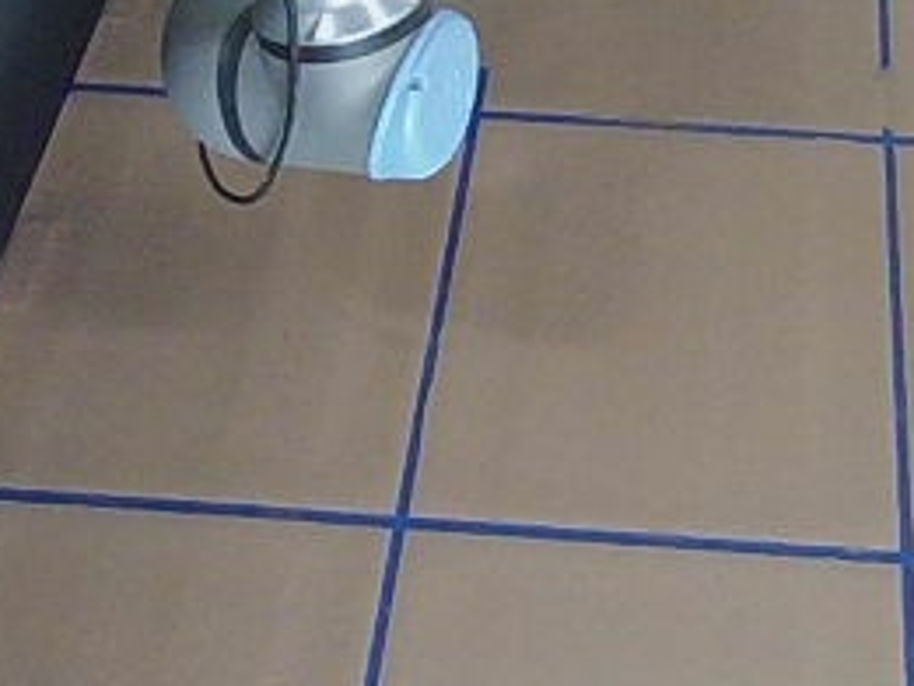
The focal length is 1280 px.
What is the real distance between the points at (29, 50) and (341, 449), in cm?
63.6
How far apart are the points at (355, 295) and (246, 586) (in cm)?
26.0
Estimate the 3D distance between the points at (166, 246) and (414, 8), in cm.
47.5
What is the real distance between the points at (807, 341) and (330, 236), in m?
0.440
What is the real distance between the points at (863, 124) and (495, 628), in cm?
57.6
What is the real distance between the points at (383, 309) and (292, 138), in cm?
31.1
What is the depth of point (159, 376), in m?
1.093
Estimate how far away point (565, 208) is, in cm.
119.1
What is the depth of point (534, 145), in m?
1.230
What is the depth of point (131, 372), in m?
1.094
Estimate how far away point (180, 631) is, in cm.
97.3
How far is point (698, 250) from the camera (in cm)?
116.6
